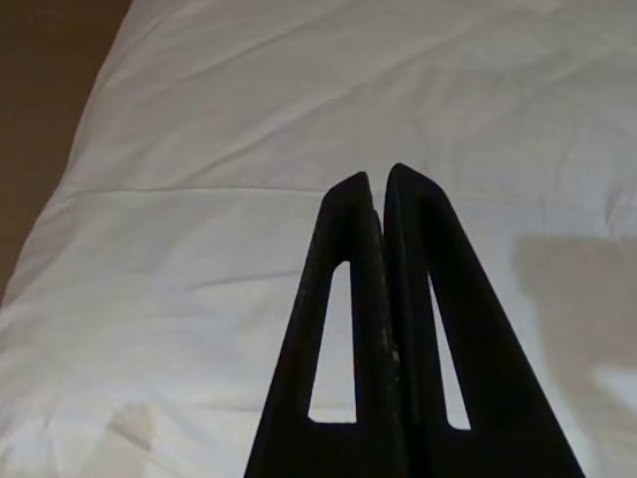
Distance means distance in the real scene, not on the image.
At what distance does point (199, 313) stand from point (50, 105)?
128.4 cm

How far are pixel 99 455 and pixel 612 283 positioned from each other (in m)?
0.316

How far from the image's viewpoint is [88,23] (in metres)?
1.773

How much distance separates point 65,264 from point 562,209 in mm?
319

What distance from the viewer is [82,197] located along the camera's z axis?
50.5 cm

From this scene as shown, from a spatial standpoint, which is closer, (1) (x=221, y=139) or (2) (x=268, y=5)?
(1) (x=221, y=139)

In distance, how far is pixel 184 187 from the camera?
507 mm

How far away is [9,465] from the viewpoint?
0.446 metres

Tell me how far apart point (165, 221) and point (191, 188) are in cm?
3.4

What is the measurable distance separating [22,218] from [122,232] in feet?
3.221

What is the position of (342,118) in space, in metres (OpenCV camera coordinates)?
(0.017, -0.090, 0.554)

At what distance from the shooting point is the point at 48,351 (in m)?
0.437

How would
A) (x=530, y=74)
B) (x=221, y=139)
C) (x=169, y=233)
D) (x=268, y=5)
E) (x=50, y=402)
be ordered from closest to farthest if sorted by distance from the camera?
(x=50, y=402)
(x=169, y=233)
(x=221, y=139)
(x=530, y=74)
(x=268, y=5)

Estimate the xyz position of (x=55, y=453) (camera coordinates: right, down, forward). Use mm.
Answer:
(-153, 125, 434)

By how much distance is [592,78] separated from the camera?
1.923 ft

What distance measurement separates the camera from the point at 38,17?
1798 millimetres

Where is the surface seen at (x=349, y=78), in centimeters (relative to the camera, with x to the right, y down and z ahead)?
(2.4, -12.7, 59.0)

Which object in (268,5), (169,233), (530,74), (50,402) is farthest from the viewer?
(268,5)

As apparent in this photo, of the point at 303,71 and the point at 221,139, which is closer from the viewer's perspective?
the point at 221,139

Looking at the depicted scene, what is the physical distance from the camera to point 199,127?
55.3 centimetres

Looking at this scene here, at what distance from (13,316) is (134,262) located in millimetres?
80

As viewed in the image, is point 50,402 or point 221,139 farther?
point 221,139

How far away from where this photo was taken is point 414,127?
54.6 cm
